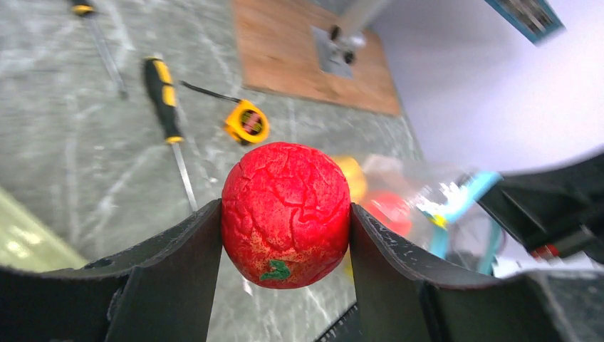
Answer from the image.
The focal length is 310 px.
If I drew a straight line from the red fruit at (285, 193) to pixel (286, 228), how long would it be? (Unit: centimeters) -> About 1.4 centimeters.
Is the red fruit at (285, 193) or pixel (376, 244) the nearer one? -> Pixel (376, 244).
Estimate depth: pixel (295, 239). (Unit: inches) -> About 4.7 inches.
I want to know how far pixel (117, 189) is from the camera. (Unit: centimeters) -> About 31.5 centimeters.
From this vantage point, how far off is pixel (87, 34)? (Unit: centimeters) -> About 33.6 centimeters.
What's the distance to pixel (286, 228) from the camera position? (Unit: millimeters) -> About 118 millimeters.
